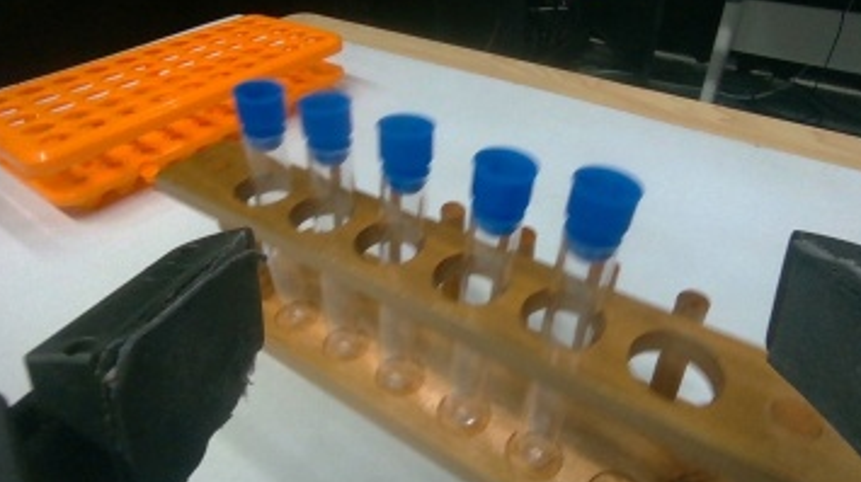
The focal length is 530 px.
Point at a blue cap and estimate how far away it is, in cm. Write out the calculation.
Location: (505, 168)
Edge pixels: (499, 234), (506, 149)
Span in pixels = √((506 − 499)² + (234 − 149)²) = 85 px
Real span ≈ 2.2 cm
Depth = focal length × real span / span in pixels = 530 × 2.2 / 85 = 13.7 cm
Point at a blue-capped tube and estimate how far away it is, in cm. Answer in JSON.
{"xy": [605, 194], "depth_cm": 11.8}
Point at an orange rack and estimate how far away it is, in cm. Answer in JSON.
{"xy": [83, 129], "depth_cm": 32.0}
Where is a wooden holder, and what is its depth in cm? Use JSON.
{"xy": [745, 451], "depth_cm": 11.1}
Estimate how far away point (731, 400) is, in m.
0.120
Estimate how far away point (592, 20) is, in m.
2.076
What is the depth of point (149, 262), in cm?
29.1
